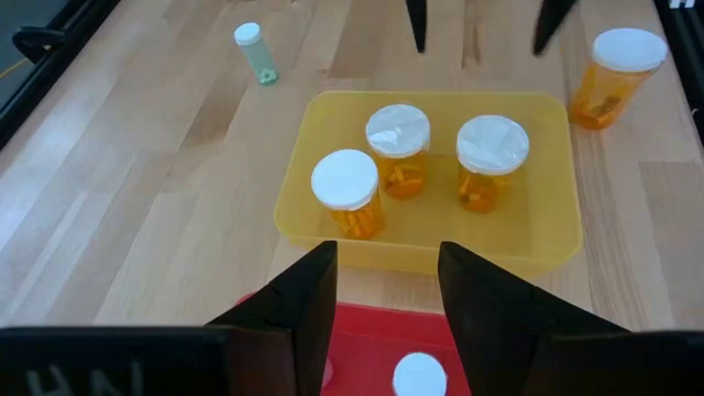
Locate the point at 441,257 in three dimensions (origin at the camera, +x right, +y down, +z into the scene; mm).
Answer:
(24, 16, 101)

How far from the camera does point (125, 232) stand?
334mm

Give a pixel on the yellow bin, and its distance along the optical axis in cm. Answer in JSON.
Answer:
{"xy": [550, 237], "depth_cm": 24.4}

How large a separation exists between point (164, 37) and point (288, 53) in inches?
7.87

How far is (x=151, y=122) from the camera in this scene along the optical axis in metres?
0.406

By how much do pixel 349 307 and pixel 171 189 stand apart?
0.245 meters

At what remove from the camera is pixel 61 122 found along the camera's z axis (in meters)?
0.432

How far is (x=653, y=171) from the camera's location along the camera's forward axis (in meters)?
0.280

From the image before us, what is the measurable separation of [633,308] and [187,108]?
17.81 inches

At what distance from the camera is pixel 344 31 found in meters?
0.432

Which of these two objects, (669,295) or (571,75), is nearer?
(669,295)

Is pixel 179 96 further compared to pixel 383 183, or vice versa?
pixel 179 96

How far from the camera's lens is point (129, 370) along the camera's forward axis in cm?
3.5

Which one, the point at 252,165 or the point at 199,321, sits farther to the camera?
the point at 252,165

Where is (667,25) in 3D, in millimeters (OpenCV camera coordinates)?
(318, -180, 359)

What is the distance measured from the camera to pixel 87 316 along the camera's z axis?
0.297 m

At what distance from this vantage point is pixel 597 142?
11.87 inches

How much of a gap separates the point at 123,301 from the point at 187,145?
6.53 inches

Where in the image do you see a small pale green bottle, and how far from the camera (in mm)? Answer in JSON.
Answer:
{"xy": [254, 53], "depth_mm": 365}
